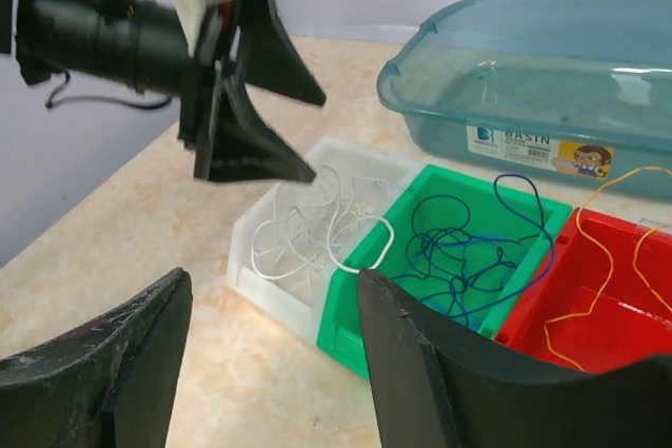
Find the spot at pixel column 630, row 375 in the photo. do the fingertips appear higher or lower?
higher

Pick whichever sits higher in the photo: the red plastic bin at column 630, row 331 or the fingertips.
the fingertips

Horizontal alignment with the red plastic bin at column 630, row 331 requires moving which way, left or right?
right

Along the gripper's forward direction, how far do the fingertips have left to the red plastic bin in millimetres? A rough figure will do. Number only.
66

